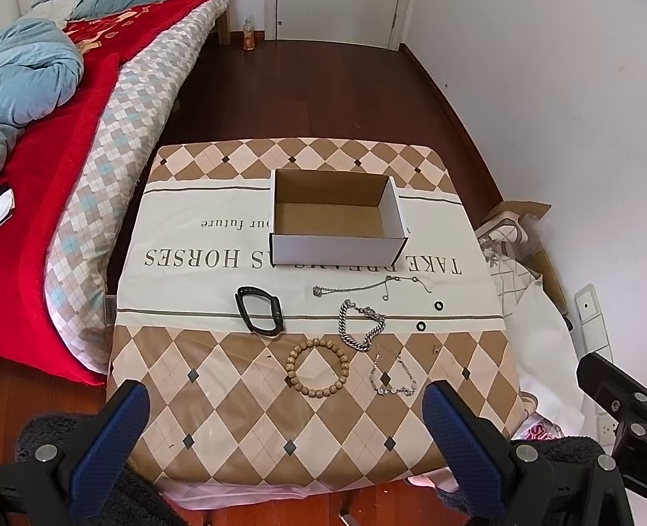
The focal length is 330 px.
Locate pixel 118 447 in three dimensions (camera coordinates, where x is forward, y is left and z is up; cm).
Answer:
(7.2, 5.9, -5.4)

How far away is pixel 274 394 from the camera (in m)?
0.365

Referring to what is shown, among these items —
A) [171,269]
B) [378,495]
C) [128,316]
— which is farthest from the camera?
[378,495]

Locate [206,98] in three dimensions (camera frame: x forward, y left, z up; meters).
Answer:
(1.406, 0.545, 0.814)

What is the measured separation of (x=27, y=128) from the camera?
1.713 ft

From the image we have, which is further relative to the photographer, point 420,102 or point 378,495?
point 420,102

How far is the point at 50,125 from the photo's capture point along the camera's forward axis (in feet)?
1.704

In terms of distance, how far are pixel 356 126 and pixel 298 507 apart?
1.417 m

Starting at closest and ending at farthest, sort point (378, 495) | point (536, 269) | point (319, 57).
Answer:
point (378, 495) → point (536, 269) → point (319, 57)

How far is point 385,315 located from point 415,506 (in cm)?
60.1

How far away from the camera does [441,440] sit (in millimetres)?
95

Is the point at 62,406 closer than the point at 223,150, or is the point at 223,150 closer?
the point at 223,150

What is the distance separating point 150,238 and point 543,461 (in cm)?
51.4

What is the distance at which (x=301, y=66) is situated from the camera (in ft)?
5.474

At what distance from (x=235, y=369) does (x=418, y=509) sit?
670 mm

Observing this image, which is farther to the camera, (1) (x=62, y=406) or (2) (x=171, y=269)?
(1) (x=62, y=406)

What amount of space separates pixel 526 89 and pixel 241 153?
1.050 metres

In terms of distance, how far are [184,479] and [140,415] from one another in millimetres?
297

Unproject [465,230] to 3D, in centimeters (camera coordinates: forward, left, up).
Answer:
(54.3, -25.0, 5.9)

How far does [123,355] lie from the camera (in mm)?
357

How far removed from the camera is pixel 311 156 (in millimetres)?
584

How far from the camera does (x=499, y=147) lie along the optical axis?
1149 mm

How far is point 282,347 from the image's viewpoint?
397 millimetres
